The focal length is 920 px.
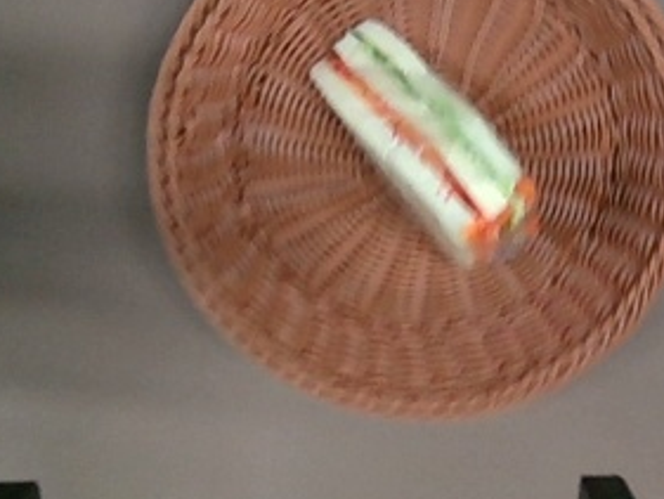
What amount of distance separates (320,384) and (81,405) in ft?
0.581

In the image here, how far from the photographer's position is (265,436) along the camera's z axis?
0.611 m

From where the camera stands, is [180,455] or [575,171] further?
[180,455]

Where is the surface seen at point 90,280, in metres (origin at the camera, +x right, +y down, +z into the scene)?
(-0.146, 0.018, 0.582)

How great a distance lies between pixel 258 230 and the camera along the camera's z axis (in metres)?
0.547

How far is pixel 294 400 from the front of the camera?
0.600 m

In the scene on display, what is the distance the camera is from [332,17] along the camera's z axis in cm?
50.0

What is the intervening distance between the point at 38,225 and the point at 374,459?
25.7 cm

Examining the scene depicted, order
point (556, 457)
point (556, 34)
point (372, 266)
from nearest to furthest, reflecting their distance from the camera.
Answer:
point (556, 34)
point (372, 266)
point (556, 457)

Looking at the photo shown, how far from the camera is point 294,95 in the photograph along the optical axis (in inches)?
20.35

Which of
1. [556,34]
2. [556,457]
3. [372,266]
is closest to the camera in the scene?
[556,34]

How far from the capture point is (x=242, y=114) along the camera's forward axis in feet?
1.716

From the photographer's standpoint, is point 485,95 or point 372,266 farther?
point 372,266

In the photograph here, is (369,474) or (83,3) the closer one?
(83,3)

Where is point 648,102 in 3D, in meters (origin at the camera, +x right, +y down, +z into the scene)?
(0.171, -0.079, 0.475)

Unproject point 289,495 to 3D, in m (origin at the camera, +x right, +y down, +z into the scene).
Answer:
(-0.026, 0.162, 0.625)

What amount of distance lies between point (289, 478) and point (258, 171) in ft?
0.703

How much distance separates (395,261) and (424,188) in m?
0.122

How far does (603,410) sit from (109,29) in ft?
1.252

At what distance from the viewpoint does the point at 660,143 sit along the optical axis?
478mm

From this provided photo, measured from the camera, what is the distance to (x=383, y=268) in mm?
547

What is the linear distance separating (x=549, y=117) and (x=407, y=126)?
0.347 ft

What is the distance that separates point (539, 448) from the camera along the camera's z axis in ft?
1.962
